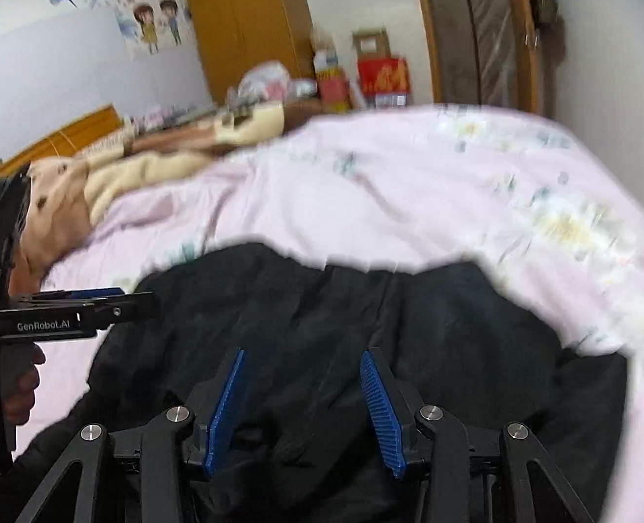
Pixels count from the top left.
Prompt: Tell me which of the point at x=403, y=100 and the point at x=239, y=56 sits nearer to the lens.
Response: The point at x=239, y=56 is nearer the lens.

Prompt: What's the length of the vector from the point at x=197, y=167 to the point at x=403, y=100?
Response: 193.5 cm or so.

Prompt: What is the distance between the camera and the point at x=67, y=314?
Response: I'd say 12.5 cm.

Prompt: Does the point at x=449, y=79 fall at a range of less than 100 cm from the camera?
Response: No.

